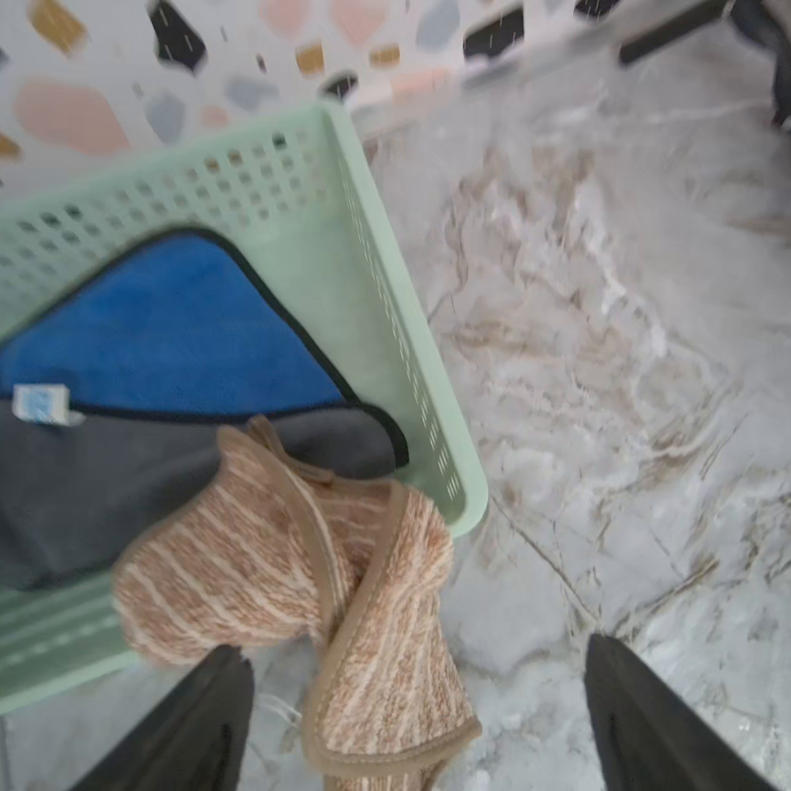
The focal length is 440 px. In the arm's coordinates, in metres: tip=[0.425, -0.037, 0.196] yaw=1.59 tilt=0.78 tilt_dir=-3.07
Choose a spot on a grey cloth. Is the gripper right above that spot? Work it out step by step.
Grey cloth: pixel (55, 493)
Where the gripper would land: (431, 607)
Error right in the image: about -0.232 m
Error up in the image: about 0.054 m
Image right, in the arm's axes = (cos(yaw), sin(yaw)) = (cos(1.59), sin(1.59)) = (-0.019, 1.000)
Image up, in the arm's axes = (-sin(yaw), cos(yaw)) = (-1.000, -0.019)
Move = error right * image right + error up * image up = -0.232 * (-0.019, 1.000) + 0.054 * (-1.000, -0.019) = (-0.050, -0.233) m
Target = tip + move = (0.425, -0.037) + (-0.050, -0.233) = (0.375, -0.270) m
Length of the move = sqrt((-0.050)^2 + (-0.233)^2) = 0.238 m
Lined up (within 0.02 m)? 0.238 >= 0.02, so no
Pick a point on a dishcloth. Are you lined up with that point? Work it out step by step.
Dishcloth: pixel (341, 561)
Where the gripper would land: (431, 607)
Error right in the image: about -0.037 m
Error up in the image: about 0.019 m
Image right, in the arm's axes = (cos(yaw), sin(yaw)) = (cos(1.59), sin(1.59)) = (-0.019, 1.000)
Image up, in the arm's axes = (-sin(yaw), cos(yaw)) = (-1.000, -0.019)
Move = error right * image right + error up * image up = -0.037 * (-0.019, 1.000) + 0.019 * (-1.000, -0.019) = (-0.018, -0.037) m
Target = tip + move = (0.425, -0.037) + (-0.018, -0.037) = (0.407, -0.074) m
Length of the move = sqrt((-0.018)^2 + (-0.037)^2) = 0.041 m
Lined up (within 0.02 m)? 0.041 >= 0.02, so no
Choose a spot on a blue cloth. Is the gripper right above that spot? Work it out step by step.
Blue cloth: pixel (163, 328)
Where the gripper would land: (431, 607)
Error right in the image: about -0.183 m
Error up in the image: about 0.160 m
Image right, in the arm's axes = (cos(yaw), sin(yaw)) = (cos(1.59), sin(1.59)) = (-0.019, 1.000)
Image up, in the arm's axes = (-sin(yaw), cos(yaw)) = (-1.000, -0.019)
Move = error right * image right + error up * image up = -0.183 * (-0.019, 1.000) + 0.160 * (-1.000, -0.019) = (-0.157, -0.186) m
Target = tip + move = (0.425, -0.037) + (-0.157, -0.186) = (0.268, -0.223) m
Length of the move = sqrt((-0.157)^2 + (-0.186)^2) = 0.243 m
Lined up (within 0.02 m)? 0.243 >= 0.02, so no
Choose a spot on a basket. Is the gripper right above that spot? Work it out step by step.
Basket: pixel (410, 328)
Where the gripper would land: (431, 607)
Error right in the image: about -0.010 m
Error up in the image: about 0.122 m
Image right, in the arm's axes = (cos(yaw), sin(yaw)) = (cos(1.59), sin(1.59)) = (-0.019, 1.000)
Image up, in the arm's axes = (-sin(yaw), cos(yaw)) = (-1.000, -0.019)
Move = error right * image right + error up * image up = -0.010 * (-0.019, 1.000) + 0.122 * (-1.000, -0.019) = (-0.122, -0.012) m
Target = tip + move = (0.425, -0.037) + (-0.122, -0.012) = (0.303, -0.049) m
Length of the move = sqrt((-0.122)^2 + (-0.012)^2) = 0.123 m
Lined up (within 0.02 m)? 0.123 >= 0.02, so no
